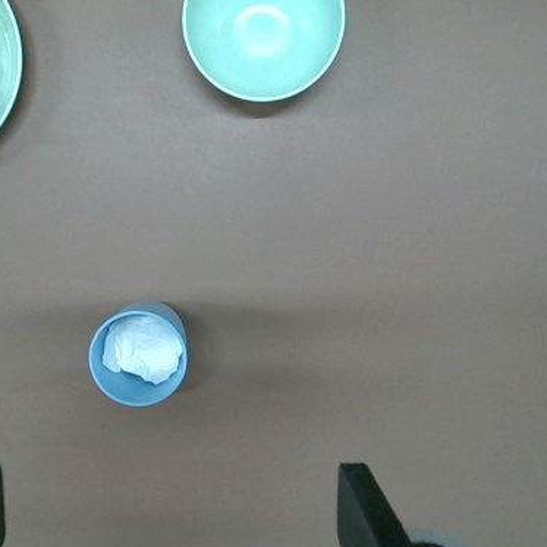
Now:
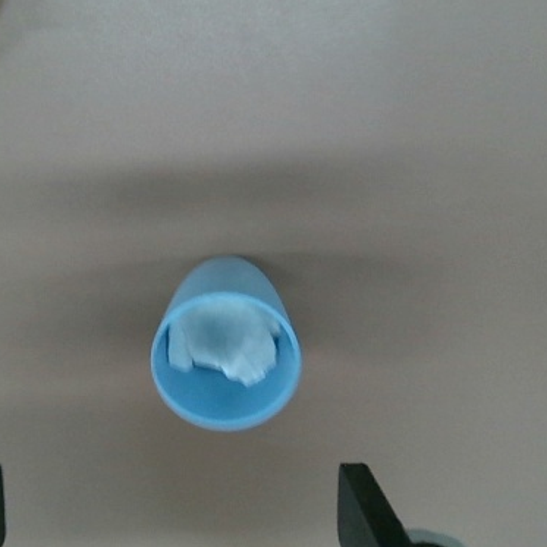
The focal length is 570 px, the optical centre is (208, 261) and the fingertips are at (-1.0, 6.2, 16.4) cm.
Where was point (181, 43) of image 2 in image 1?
[131, 158]
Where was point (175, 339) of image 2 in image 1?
[108, 345]
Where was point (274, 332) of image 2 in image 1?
[177, 348]
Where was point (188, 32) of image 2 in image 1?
[136, 152]
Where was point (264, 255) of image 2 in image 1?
[181, 304]
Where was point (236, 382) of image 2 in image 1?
[148, 381]
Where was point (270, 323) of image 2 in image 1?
[174, 341]
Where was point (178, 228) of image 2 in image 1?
[121, 278]
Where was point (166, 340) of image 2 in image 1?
[102, 345]
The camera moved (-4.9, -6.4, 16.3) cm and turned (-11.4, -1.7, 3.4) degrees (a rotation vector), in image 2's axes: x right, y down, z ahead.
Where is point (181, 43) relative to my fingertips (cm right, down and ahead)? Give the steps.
Same point in image 1: (131, 158)
Lens distortion: small
With the camera's turn undone = (131, 158) rotated by (11.4, 1.7, -3.4) degrees = (134, 40)
Disparity in x = 134 - 181 = -47 px
Pixels from centre = 134 - 208 = -74 px
Depth = (focal length × move right - pixels from centre × move ahead) / disparity = (570 × (-4.9) - (-74) × 16.3) / (-47) = (-2793 - (-1206.2)) / (-47) = -1586.8 / (-47) = 33.8 cm
Right of the camera = (x - centre x) × depth / focal length = (181 - 208) × 33.8 / 570 = -1.6 cm
Down from the camera = (y - centre y) × depth / focal length = (43 - 261) × 33.8 / 570 = -12.9 cm
Offset = (right, down, depth) - fingertips = (-1.6, -12.9, 33.8) - (-1.0, 6.2, 16.4) = (-0.6, -19.1, 17.4) cm
Is that point where the fingertips would close? no
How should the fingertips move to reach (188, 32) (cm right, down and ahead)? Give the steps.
Same point in image 1: (136, 152)
Lens distortion: small
With the camera's turn undone = (136, 152) rotated by (11.4, 1.7, -3.4) degrees = (139, 33)
Disparity in x = 139 - 188 = -49 px
Pixels from centre = 139 - 208 = -69 px
Depth = (focal length × move right - pixels from centre × move ahead) / disparity = (570 × (-4.9) - (-69) × 16.3) / (-49) = (-2793 - (-1124.7)) / (-49) = -1668.3 / (-49) = 34.0 cm
Right of the camera = (x - centre x) × depth / focal length = (188 - 208) × 34.0 / 570 = -1.2 cm
Down from the camera = (y - centre y) × depth / focal length = (32 - 261) × 34.0 / 570 = -13.7 cm
Offset = (right, down, depth) - fingertips = (-1.2, -13.7, 34.0) - (-1.0, 6.2, 16.4) = (-0.2, -19.9, 17.6) cm
Is that point where the fingertips would close? no
